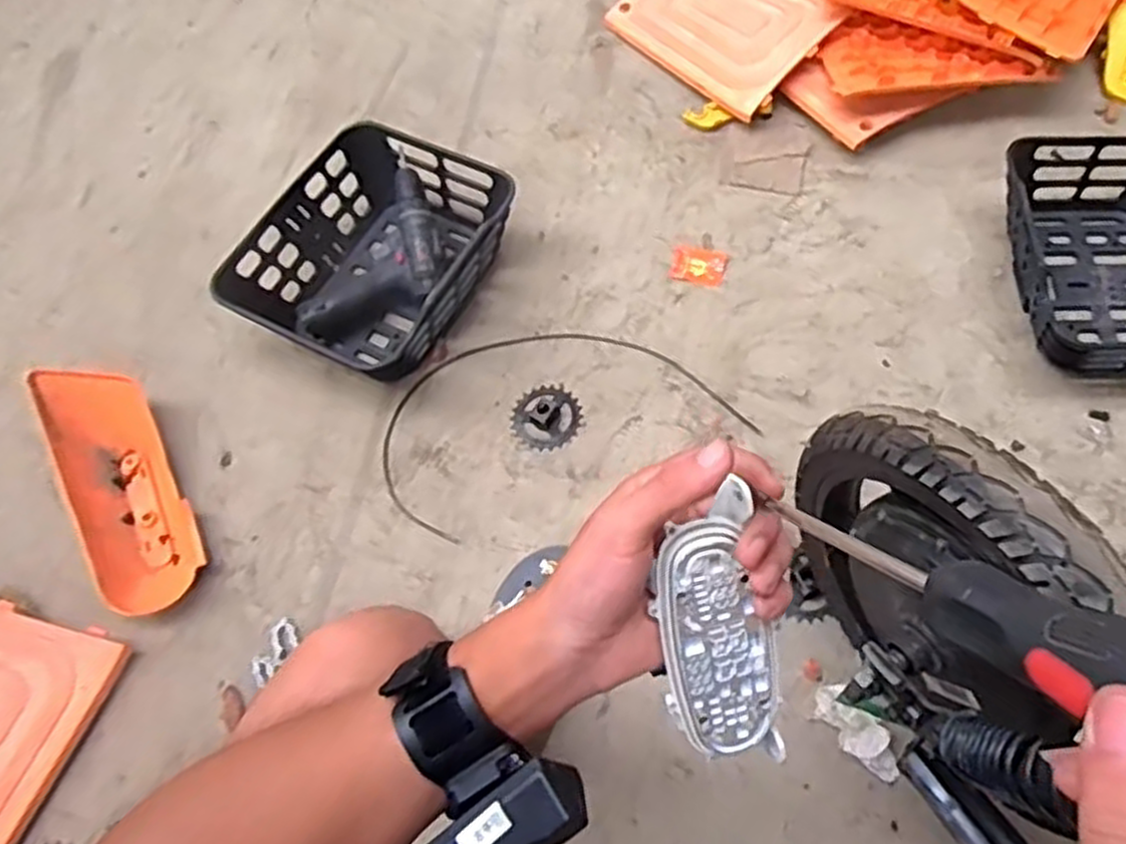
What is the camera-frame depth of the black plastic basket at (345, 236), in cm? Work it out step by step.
Edge pixels: (267, 208), (468, 305)
Actual size across the view ≈ 28.8 cm
Apparent size = √((468 − 267)² + (305 − 208)²) = 223 px
Focal length ≈ 790 px
Distance = focal length × actual size ÷ apparent size = 790 × 28.8 ÷ 223 = 102.0 cm
